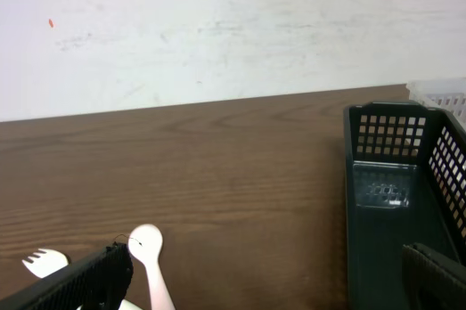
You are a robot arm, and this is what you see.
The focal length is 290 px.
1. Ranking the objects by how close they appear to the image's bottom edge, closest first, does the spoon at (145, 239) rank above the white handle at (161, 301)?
no
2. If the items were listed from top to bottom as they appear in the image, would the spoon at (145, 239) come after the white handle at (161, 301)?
no
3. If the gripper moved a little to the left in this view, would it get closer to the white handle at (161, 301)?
yes
